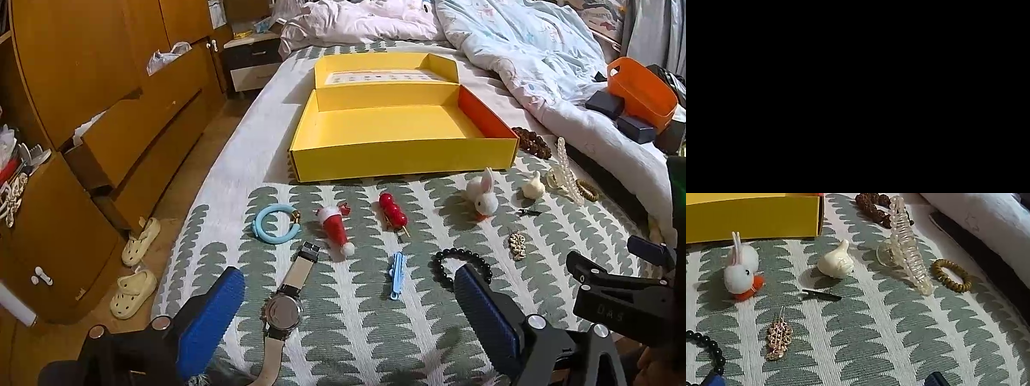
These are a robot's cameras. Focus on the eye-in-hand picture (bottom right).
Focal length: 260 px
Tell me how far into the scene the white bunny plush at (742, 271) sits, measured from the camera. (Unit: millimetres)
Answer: Depth: 225 millimetres.
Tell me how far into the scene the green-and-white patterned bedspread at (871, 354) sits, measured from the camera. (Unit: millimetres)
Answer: Depth: 225 millimetres.
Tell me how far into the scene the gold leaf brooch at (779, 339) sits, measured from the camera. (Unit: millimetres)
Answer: Depth: 231 millimetres.
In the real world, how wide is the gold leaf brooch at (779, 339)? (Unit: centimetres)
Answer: I'd estimate 2.4 centimetres.
